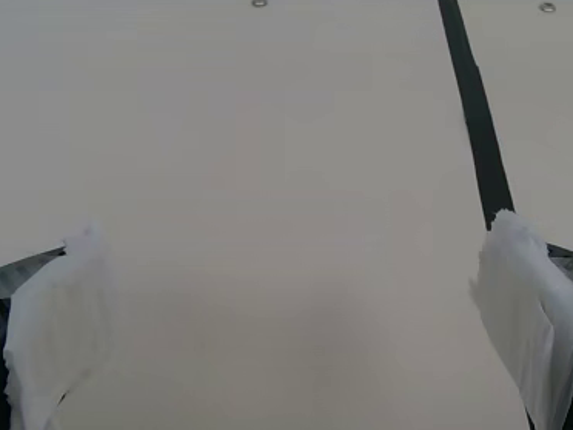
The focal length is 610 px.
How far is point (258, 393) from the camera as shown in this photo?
30.0cm

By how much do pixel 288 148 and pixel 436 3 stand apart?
0.231 metres

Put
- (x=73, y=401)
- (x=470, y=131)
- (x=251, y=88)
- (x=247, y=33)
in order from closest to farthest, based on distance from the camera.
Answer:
(x=73, y=401) < (x=470, y=131) < (x=251, y=88) < (x=247, y=33)

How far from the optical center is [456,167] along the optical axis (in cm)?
40.4

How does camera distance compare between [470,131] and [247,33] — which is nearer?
[470,131]

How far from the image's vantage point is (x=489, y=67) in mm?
481

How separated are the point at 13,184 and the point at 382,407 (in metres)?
0.280

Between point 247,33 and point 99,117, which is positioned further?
point 247,33

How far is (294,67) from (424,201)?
0.169 metres

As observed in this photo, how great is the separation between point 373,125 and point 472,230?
0.371 feet

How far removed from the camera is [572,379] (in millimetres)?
83

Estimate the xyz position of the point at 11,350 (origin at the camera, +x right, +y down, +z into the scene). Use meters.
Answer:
(-0.038, 0.019, 0.086)

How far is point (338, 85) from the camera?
0.469 meters

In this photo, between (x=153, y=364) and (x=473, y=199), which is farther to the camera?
(x=473, y=199)

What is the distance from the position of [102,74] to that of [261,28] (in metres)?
0.136

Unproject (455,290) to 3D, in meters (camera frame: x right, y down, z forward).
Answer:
(0.096, 0.043, 0.335)

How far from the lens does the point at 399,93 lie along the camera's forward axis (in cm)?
46.0

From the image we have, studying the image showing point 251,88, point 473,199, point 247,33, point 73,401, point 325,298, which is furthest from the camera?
point 247,33

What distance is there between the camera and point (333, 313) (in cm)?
33.0

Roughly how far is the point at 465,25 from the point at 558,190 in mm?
201

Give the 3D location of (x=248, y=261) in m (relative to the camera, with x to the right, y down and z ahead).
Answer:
(-0.022, 0.027, 0.358)

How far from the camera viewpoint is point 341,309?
0.332 metres

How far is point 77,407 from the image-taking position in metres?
0.301
